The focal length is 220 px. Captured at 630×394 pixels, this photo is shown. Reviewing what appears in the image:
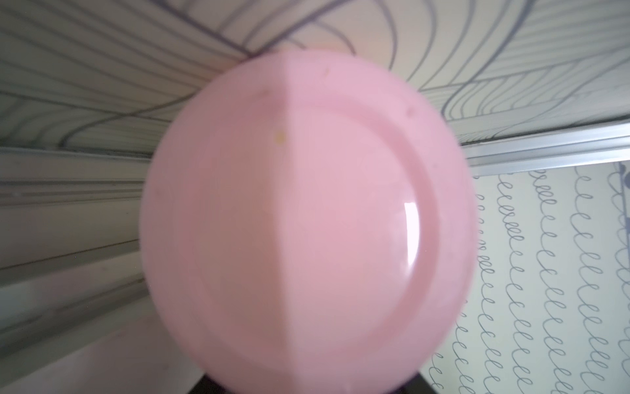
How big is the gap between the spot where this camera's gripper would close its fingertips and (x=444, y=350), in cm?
27.1

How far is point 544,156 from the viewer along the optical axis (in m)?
0.215

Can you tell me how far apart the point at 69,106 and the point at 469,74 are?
122 millimetres

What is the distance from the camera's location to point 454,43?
0.058 m

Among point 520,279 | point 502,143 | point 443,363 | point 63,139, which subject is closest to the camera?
point 63,139

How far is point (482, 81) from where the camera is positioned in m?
0.084

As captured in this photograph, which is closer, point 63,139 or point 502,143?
point 63,139

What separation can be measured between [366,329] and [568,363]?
329 millimetres

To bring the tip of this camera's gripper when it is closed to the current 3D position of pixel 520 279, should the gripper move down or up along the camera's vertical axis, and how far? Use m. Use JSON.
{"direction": "down", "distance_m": 0.037}

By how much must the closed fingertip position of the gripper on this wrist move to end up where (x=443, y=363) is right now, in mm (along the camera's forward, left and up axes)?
(174, -162, -146)

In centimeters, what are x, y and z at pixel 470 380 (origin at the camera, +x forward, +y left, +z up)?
(25.9, -18.7, -20.7)

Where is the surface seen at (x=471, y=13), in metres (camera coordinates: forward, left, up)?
(0.048, -0.035, 0.036)

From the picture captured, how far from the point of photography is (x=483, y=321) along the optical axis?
0.820 ft

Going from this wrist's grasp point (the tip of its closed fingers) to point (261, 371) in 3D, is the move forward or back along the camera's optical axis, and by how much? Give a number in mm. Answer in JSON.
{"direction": "back", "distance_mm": 45}

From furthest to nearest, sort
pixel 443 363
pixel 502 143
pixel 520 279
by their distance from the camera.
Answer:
pixel 443 363, pixel 520 279, pixel 502 143

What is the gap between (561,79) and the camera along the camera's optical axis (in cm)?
9.0

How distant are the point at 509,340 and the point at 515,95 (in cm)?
26.8

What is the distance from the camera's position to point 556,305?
22.4 centimetres

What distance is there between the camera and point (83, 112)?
0.209 ft

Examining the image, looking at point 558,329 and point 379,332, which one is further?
point 558,329

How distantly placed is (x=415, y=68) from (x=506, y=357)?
32.6 centimetres

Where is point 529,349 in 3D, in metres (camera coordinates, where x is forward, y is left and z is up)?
(0.234, -0.233, -0.157)

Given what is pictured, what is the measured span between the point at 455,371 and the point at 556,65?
1.048 ft

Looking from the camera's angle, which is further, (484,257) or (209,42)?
(484,257)

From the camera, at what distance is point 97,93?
56mm

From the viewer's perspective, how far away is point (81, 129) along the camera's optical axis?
7.3 cm

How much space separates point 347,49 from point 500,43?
44 millimetres
